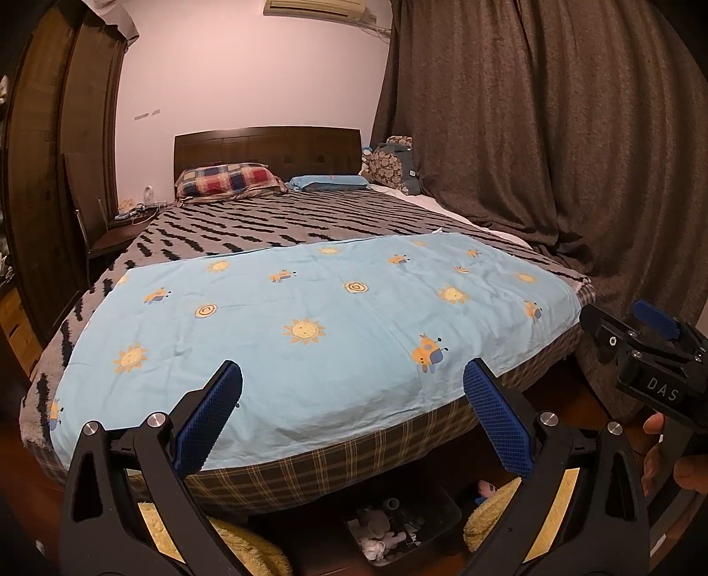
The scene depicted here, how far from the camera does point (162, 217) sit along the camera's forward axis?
1.135m

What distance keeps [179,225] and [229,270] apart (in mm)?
689

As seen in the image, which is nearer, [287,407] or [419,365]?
[287,407]

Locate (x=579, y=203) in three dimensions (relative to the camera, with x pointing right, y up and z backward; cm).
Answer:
(98.0, 35.8, -84.2)

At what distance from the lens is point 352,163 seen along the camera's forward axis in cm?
211.2

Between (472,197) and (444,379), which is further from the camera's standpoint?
(472,197)

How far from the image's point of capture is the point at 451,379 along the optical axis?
351 mm

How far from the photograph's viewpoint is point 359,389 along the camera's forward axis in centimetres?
31.4

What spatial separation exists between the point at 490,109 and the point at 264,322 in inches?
56.51

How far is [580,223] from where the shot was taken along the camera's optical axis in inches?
33.93

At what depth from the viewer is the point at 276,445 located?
0.256m

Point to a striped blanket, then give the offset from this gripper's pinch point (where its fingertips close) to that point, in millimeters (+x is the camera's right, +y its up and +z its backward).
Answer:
(288,226), offset (-241, 247, -820)

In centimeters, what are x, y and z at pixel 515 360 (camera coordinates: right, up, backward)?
(27.8, -13.0, -40.1)

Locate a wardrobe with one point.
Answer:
(53,155)

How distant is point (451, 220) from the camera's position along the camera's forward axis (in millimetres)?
1216

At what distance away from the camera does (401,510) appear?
47.9 cm

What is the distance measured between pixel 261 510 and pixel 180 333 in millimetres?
307

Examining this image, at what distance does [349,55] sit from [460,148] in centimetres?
140.4

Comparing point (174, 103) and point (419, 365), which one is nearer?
point (419, 365)
